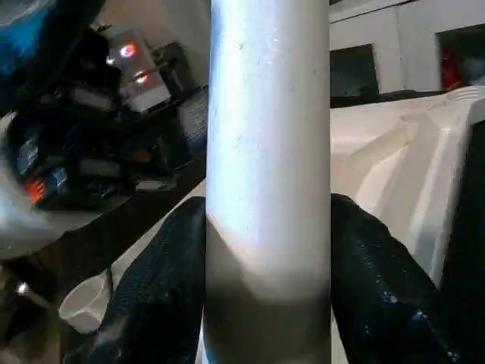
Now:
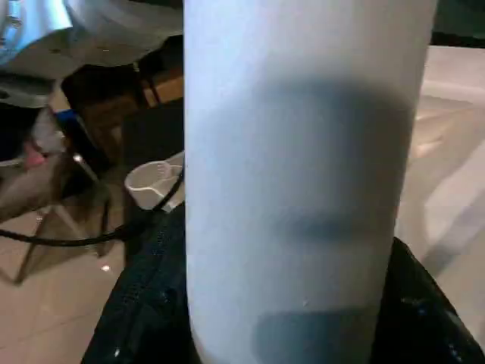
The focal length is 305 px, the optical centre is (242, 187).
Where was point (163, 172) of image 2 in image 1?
[96, 289]
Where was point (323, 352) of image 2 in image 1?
out of view
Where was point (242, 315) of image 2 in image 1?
out of view
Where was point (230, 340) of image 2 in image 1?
out of view
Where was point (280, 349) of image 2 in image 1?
out of view
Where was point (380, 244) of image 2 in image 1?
on the gripper
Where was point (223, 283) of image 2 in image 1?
out of view
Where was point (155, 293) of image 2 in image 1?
on the gripper
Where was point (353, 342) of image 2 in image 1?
out of view
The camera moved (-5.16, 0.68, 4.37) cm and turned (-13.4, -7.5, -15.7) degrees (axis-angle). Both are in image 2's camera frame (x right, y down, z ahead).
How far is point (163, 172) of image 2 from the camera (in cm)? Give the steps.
In image 1: (96, 289)
Lens distortion: small
Without the rotation = (96, 289) rotated by (13.4, 7.5, 15.7) degrees = (135, 178)
Shift in x = 135 − 163 = -28 px
Pixels from centre = 135 − 242 = -107 px
Depth = (focal length × move right − pixels from centre × move ahead) / shift = (305 × (-5.16) − (-107) × 4.37) / (-28) = (-1573.8 − (-467.59)) / (-28) = -1106.21 / (-28) = 39.5 cm
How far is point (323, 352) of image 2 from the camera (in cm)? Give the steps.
In image 1: out of view, so can't triangulate
Estimated depth ≈ 6.2 cm
